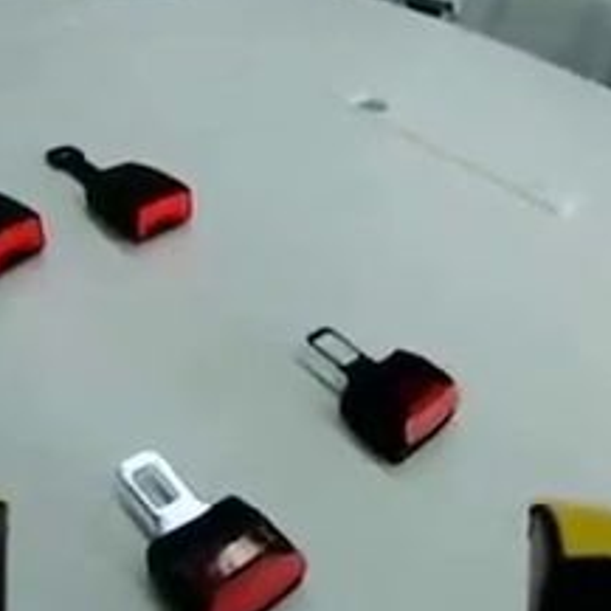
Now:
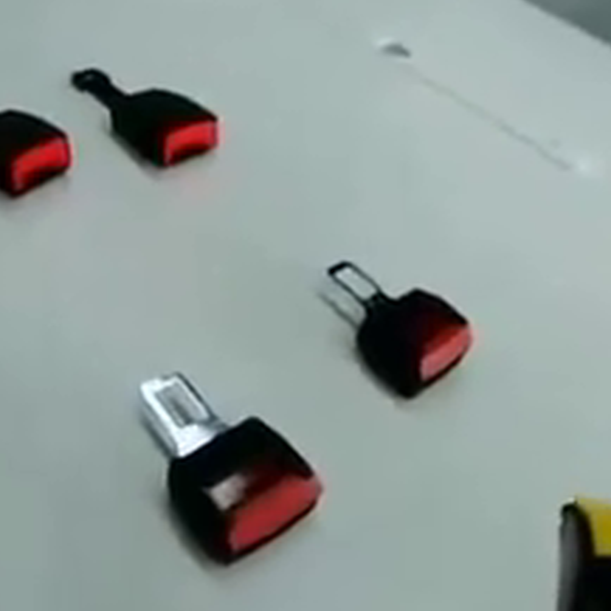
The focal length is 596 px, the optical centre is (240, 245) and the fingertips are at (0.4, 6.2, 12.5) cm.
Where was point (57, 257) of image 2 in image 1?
[33, 339]
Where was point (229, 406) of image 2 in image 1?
[208, 485]
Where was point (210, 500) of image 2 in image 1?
[191, 581]
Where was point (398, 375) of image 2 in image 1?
[383, 441]
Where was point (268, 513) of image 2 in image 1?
[251, 593]
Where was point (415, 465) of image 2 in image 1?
[404, 532]
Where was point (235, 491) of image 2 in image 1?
[215, 571]
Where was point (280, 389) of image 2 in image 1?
[261, 464]
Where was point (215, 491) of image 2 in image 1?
[195, 571]
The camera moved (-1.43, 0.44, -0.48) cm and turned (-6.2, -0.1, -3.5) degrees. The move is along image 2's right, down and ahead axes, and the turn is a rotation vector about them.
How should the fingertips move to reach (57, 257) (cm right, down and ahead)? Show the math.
Match in image 1: (33, 339)
Lens distortion: too large to triangulate
Depth by eye ~ 32.8 cm
Right of the camera ~ -10.4 cm
Down from the camera ~ 0.7 cm
From the fingertips = (right, down, depth) - fingertips = (-10.4, 0.7, 32.8) - (0.4, 6.2, 12.5) = (-10.8, -5.5, 20.3) cm
Between the fingers? no
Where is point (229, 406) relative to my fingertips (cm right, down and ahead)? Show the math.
Match in image 1: (208, 485)
Lens distortion: large, but it has little effect on this depth
Corrected for the turn = (208, 485) rotated by (6.2, 0.1, 3.5) degrees = (198, 411)
Disparity in x = 198 - 229 = -31 px
Pixels from centre = 198 - 240 = -42 px
Depth = (focal length * move right - pixels from centre * move ahead) / disparity = (596 * (-1.43) - (-42) * (-0.48)) / (-31) = (-852.28 - 20.16) / (-31) = -872.44 / (-31) = 28.1 cm
Right of the camera ~ -0.5 cm
Down from the camera ~ 7.8 cm
From the fingertips = (right, down, depth) - fingertips = (-0.5, 7.8, 28.1) - (0.4, 6.2, 12.5) = (-0.9, 1.6, 15.6) cm
Between the fingers? no
